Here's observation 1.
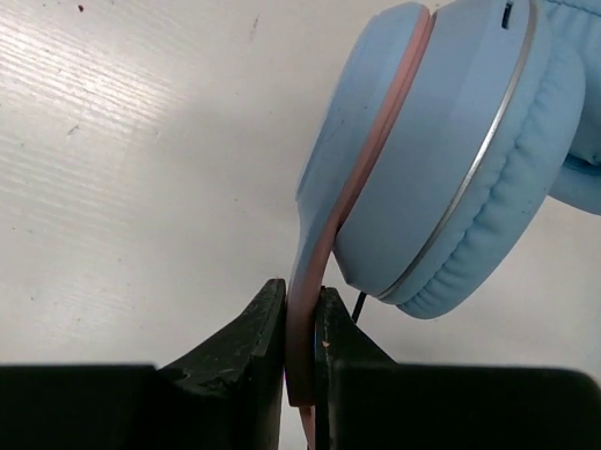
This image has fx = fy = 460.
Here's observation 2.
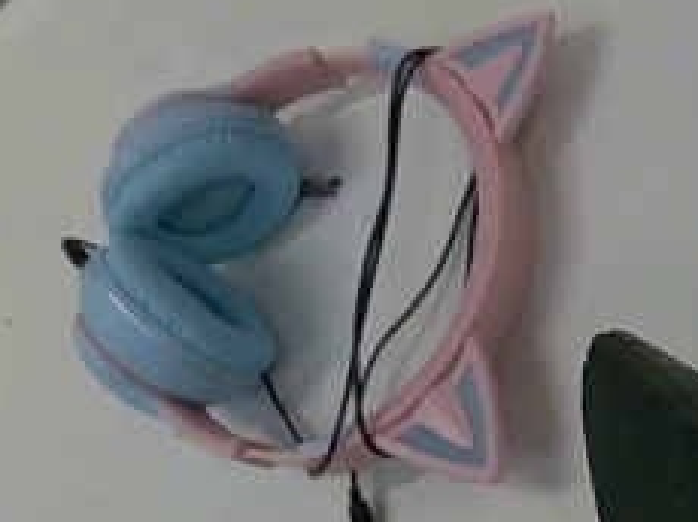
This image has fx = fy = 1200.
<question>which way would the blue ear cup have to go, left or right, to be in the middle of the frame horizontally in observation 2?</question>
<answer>right</answer>
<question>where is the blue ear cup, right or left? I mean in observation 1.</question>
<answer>right</answer>
